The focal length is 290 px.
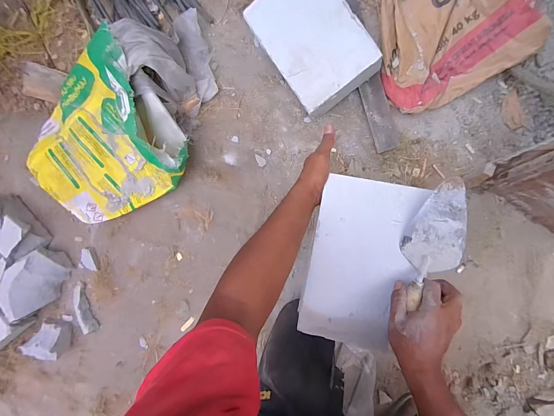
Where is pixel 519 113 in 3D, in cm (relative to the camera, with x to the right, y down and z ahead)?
(61.5, -24.0, 73.6)

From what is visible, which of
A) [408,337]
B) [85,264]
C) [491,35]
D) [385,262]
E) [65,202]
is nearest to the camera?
[408,337]

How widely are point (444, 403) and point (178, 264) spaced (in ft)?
2.407

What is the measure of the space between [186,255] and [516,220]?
909 millimetres

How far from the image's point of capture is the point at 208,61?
80.8cm

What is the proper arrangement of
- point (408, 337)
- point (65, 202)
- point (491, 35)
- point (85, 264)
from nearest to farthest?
1. point (408, 337)
2. point (491, 35)
3. point (65, 202)
4. point (85, 264)

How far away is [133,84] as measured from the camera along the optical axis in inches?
27.93

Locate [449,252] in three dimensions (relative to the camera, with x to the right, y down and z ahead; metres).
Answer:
(0.273, 0.071, 0.458)

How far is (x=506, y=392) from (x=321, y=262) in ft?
2.396

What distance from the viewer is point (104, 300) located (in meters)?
0.926

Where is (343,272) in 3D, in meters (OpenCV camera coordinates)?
(0.119, 0.116, 0.517)

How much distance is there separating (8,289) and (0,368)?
0.325 metres

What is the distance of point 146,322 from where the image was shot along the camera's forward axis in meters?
0.906

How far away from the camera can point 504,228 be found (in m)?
0.754

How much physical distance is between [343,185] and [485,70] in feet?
1.655

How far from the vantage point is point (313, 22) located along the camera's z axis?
2.152ft

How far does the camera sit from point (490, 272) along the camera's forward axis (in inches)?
30.35

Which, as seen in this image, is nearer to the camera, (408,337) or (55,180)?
(408,337)

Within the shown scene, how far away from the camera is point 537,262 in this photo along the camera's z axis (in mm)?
750

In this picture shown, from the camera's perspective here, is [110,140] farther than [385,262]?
Yes

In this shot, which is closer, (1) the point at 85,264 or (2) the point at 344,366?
(2) the point at 344,366

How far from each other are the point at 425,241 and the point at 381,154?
369 mm

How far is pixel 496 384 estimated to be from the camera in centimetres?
79.6
